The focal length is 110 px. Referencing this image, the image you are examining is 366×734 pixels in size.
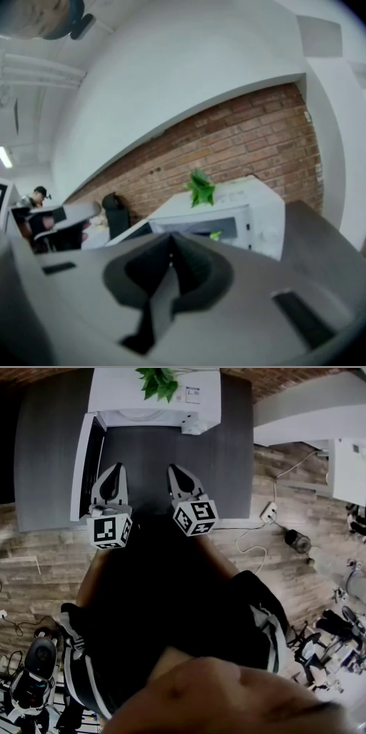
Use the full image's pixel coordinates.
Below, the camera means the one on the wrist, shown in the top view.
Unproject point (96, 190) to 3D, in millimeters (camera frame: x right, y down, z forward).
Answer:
(-1154, 108, 1185)

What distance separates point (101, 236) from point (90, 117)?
4.367ft

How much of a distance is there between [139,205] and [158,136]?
0.626 metres

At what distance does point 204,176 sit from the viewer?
0.384 metres

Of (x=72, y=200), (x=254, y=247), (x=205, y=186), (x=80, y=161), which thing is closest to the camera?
(x=254, y=247)

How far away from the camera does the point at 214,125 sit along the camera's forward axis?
57.6cm

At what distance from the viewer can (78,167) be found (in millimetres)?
1034

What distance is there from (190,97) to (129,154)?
65.0 cm

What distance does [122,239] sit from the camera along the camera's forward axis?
274mm

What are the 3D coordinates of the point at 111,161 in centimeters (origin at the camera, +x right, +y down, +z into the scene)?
(-62.5, -19.2, 80.9)

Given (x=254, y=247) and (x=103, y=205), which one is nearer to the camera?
(x=254, y=247)

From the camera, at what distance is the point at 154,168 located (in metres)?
0.777

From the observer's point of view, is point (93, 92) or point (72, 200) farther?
point (72, 200)

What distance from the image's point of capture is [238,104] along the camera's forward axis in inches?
19.68

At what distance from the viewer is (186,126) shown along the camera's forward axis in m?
0.629

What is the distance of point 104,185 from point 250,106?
1521 millimetres

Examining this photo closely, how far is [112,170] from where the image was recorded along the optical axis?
962 mm

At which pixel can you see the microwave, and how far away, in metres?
(254, 208), 0.230 metres
